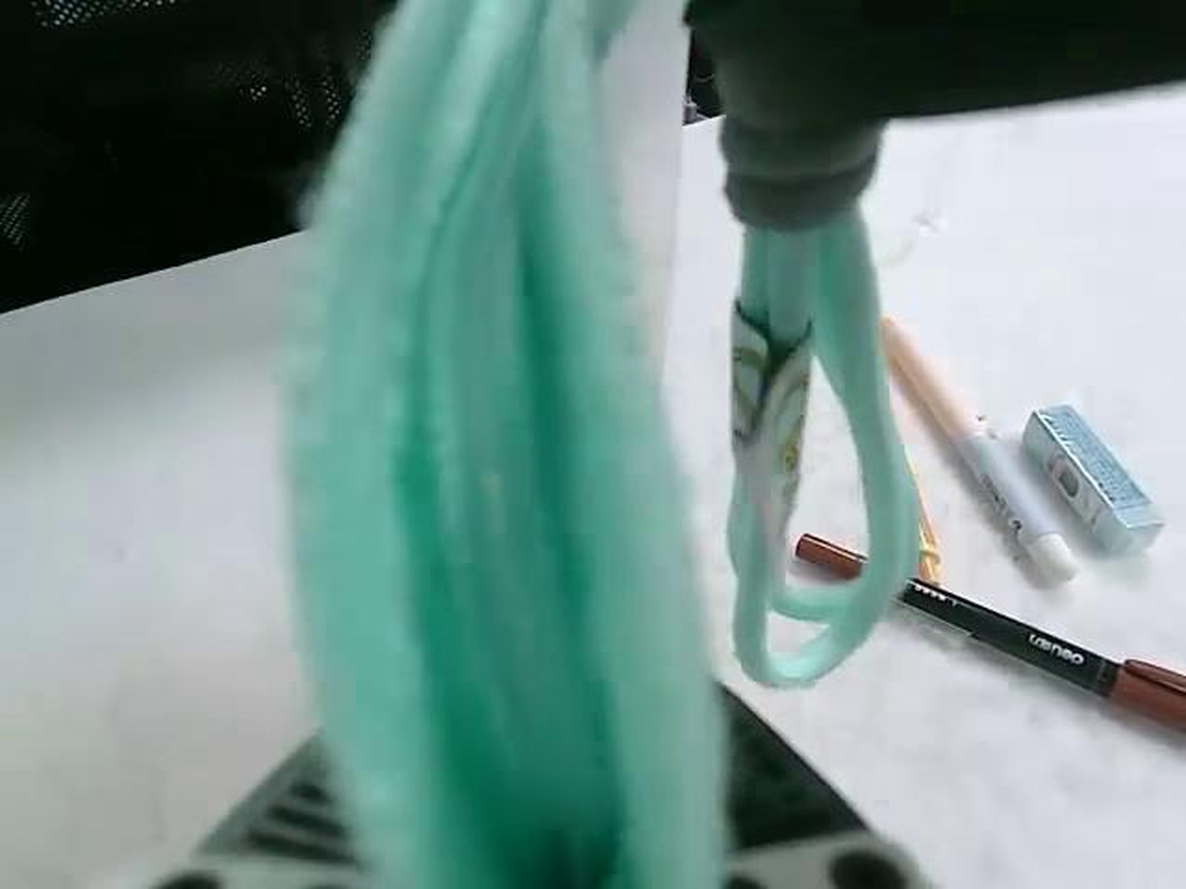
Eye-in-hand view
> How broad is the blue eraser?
The real width of the blue eraser is roughly 2.2 cm.
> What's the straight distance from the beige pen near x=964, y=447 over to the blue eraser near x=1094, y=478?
The distance from the beige pen to the blue eraser is 4.4 cm.
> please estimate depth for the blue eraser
Relative to the camera, the blue eraser sits at a depth of 29.3 cm.
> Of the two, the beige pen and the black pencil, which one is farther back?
When the beige pen and the black pencil are compared by camera distance, the farther is the beige pen.
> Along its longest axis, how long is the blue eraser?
The overall length of the blue eraser works out to 6.1 cm.
